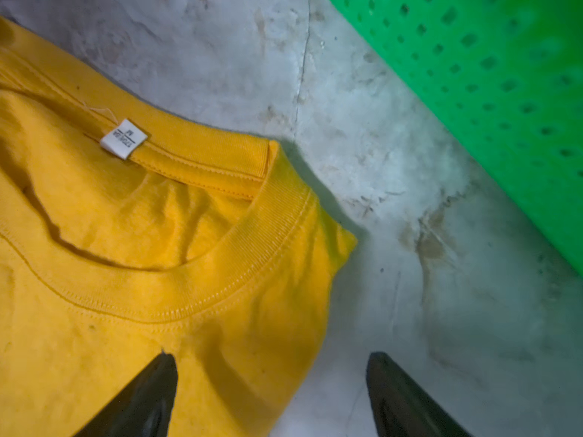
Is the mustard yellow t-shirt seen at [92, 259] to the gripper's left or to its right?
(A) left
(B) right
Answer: (A)
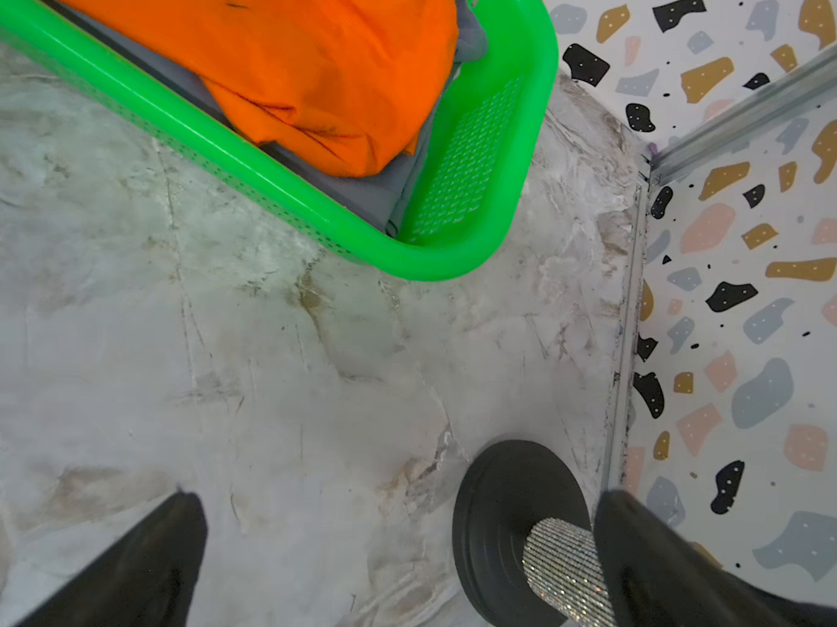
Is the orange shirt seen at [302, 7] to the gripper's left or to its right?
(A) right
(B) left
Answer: (B)
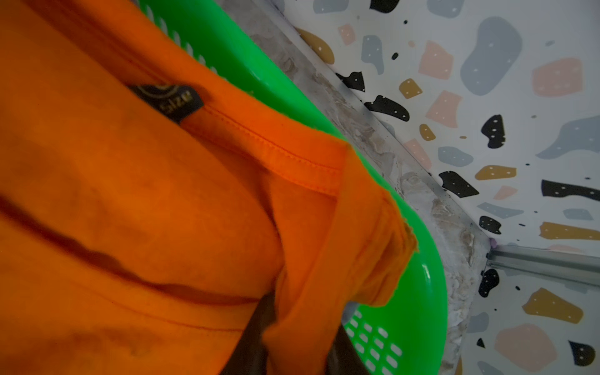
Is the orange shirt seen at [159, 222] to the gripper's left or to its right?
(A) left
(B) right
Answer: (A)
